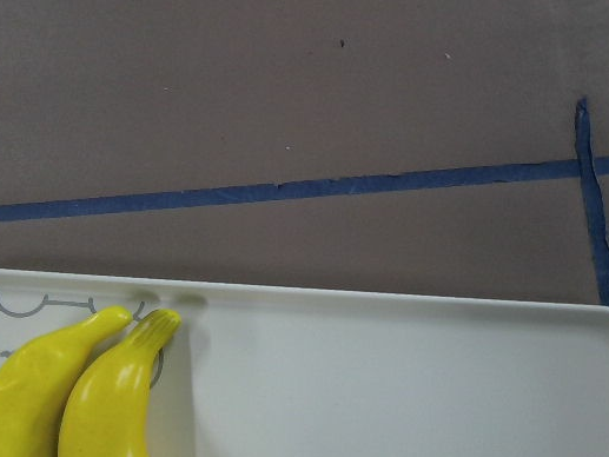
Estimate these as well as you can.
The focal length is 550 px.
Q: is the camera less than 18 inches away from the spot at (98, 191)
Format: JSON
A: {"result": true}
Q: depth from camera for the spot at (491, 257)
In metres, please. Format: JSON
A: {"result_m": 0.286}
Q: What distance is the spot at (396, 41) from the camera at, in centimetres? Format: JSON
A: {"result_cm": 31.7}
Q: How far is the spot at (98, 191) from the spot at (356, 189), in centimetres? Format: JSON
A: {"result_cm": 14.7}
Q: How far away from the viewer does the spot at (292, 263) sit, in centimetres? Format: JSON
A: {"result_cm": 29.5}
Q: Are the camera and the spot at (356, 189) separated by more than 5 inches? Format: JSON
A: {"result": true}
